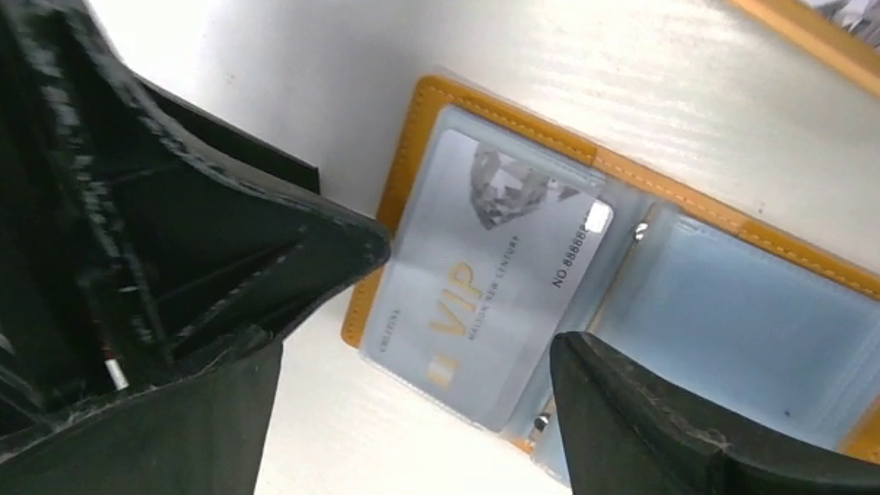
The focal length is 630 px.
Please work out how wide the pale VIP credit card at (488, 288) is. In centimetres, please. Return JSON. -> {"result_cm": 5.7}
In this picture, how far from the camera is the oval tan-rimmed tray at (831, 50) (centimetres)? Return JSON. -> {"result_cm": 13.6}
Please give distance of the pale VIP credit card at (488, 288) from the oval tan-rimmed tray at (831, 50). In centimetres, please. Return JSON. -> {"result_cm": 10.3}
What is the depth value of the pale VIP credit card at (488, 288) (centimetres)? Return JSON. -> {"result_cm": 19.0}
